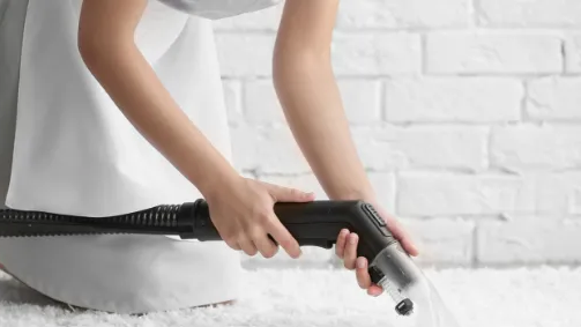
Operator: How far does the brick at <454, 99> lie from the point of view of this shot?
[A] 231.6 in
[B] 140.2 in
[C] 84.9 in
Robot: B
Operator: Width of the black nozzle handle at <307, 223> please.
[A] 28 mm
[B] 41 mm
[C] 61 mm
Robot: C
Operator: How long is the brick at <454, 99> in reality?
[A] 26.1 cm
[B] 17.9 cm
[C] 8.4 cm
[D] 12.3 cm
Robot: A
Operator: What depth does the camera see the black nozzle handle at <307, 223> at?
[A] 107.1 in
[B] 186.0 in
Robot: A
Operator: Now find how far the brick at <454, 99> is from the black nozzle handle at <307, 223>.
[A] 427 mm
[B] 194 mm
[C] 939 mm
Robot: C
